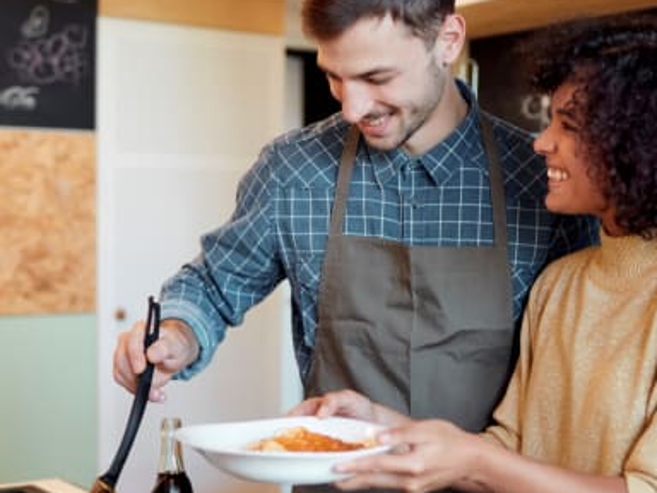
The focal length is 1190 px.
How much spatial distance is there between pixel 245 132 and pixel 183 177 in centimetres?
31

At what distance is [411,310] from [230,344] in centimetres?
260

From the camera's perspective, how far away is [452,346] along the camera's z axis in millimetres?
1790

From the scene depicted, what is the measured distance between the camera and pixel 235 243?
77.0 inches

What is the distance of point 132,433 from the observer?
1465 mm

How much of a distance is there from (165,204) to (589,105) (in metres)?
2.91

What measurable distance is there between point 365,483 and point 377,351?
58cm

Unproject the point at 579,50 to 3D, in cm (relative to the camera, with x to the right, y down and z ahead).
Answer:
(32, -25, 151)

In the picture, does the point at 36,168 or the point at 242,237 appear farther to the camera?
the point at 36,168

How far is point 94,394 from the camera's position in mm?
4076

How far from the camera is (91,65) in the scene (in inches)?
160

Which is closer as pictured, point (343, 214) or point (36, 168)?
point (343, 214)

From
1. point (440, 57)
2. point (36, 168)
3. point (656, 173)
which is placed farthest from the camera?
point (36, 168)

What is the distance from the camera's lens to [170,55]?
422cm

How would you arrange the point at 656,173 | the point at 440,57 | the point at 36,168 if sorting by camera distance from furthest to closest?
the point at 36,168, the point at 440,57, the point at 656,173

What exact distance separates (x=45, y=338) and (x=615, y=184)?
9.45 feet

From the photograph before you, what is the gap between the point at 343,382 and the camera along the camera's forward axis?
186 centimetres

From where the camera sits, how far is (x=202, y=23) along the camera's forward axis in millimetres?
4299

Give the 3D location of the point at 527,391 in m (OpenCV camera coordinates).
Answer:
(0.27, 0.20, 1.62)

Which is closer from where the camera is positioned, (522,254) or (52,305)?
(522,254)

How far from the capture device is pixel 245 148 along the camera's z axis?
4415 millimetres

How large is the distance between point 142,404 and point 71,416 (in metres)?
2.58

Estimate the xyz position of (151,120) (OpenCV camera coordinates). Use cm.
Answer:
(-61, -44, 420)
